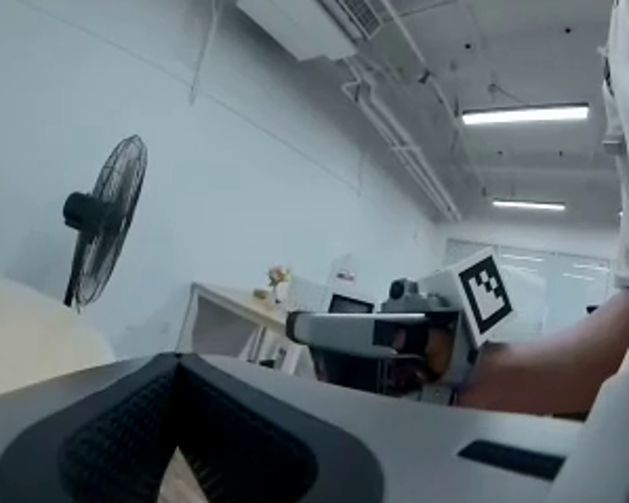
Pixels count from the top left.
The standing fan at (108, 205) has a depth from the camera of 1.1 meters.
Along the camera's viewing axis, point (28, 62) is 1.0 meters out.
The nearer to the camera, of point (455, 186) and point (253, 142), is point (253, 142).
As the crow flies, the standing fan at (108, 205) to point (34, 280) is 0.9 meters.
Out of point (442, 257) and point (390, 28), closest to the camera is point (390, 28).
Of point (447, 114) and point (34, 280), the camera is farther from point (447, 114).
